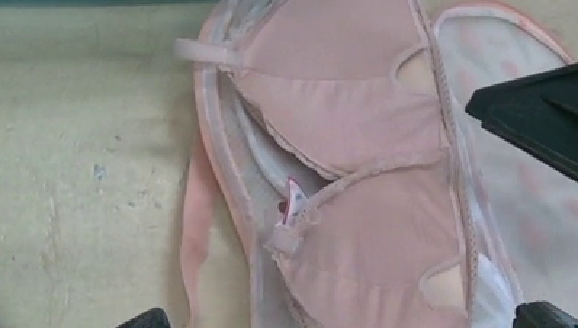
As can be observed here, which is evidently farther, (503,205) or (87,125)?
(503,205)

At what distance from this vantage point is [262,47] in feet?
1.095

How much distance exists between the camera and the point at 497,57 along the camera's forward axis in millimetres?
483

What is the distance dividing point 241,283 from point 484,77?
256 millimetres

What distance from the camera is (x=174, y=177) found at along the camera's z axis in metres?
0.340

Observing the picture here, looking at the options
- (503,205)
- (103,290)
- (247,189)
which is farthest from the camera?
(503,205)

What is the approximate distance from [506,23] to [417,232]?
257 millimetres

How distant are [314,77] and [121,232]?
0.417ft

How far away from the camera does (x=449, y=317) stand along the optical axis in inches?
12.93

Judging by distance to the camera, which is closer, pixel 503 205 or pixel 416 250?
pixel 416 250

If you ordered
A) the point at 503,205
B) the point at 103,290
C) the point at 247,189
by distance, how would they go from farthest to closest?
the point at 503,205, the point at 247,189, the point at 103,290

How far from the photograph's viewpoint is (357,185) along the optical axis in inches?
12.52

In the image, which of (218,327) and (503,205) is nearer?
(218,327)

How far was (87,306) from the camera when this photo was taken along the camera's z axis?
0.297 metres

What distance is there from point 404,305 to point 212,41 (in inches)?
6.67

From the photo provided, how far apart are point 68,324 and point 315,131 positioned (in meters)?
0.150

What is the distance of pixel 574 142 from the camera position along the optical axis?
26.8 cm

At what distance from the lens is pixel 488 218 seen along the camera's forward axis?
409 mm

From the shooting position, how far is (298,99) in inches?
13.27

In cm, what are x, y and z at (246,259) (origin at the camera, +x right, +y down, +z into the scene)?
(-2.2, 5.0, 33.4)

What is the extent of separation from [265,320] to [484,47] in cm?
29.7

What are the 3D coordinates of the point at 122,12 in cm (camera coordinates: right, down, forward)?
(-9.0, -8.3, 36.8)

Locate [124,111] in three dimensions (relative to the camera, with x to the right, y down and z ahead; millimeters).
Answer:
(-84, -27, 345)
